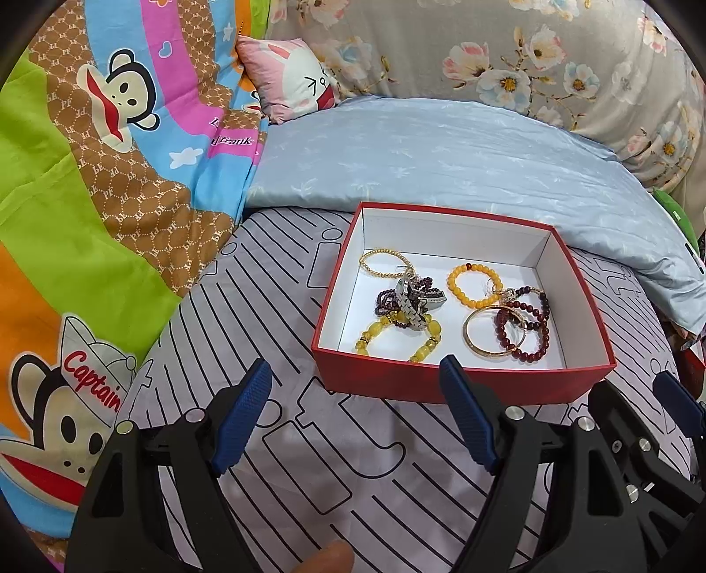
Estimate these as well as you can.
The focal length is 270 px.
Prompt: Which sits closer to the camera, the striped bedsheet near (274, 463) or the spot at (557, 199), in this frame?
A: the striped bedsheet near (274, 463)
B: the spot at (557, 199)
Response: A: the striped bedsheet near (274, 463)

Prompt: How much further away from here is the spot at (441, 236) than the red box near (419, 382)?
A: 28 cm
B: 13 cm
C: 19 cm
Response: B: 13 cm

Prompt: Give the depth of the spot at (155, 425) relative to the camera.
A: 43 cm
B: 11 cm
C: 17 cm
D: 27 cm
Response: C: 17 cm

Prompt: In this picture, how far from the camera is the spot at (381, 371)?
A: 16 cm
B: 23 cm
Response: A: 16 cm

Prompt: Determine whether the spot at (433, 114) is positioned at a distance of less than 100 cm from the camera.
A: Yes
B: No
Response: A: Yes

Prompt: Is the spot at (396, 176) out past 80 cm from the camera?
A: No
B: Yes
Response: A: No

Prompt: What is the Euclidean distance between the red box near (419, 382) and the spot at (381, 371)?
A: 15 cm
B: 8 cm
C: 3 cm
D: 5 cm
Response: C: 3 cm

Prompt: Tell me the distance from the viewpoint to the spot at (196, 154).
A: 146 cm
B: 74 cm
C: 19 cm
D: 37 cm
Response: D: 37 cm

